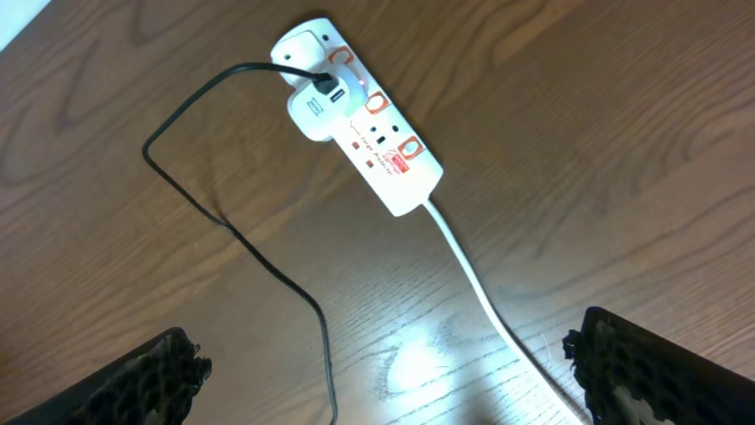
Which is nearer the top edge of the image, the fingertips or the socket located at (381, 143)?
the socket located at (381, 143)
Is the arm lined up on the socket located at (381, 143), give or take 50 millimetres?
yes
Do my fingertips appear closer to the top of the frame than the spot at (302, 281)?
no
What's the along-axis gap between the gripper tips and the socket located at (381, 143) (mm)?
287 millimetres
